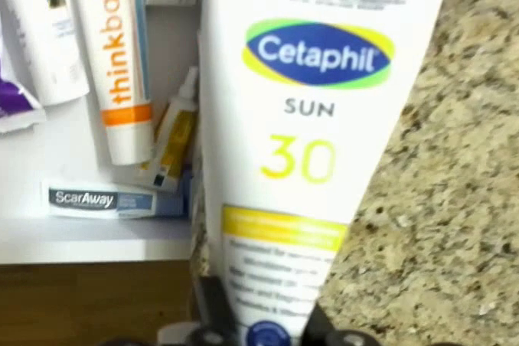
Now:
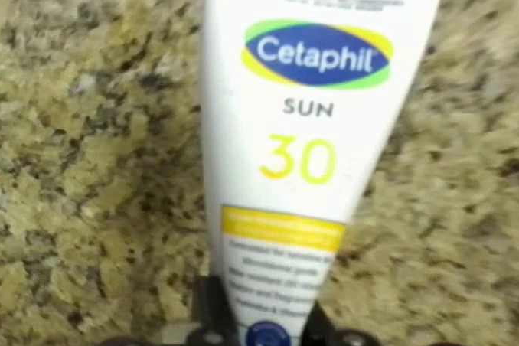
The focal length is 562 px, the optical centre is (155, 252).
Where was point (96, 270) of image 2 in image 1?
hidden
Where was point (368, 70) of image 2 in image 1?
moved
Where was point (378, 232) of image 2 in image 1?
out of view
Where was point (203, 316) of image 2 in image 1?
on the gripper
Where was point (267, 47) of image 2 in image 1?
moved
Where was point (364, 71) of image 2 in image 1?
moved
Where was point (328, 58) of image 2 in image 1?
moved
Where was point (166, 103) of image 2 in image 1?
out of view
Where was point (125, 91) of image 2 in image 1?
out of view
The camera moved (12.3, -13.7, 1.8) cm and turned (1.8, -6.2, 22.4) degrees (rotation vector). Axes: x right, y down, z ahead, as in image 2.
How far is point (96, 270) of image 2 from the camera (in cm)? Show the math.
Match in image 1: hidden, so can't triangulate
Depth by eye ≈ 28.1 cm
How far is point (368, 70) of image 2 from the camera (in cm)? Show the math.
Match in image 1: it moved, so can't triangulate
Depth by eye ≈ 12.9 cm
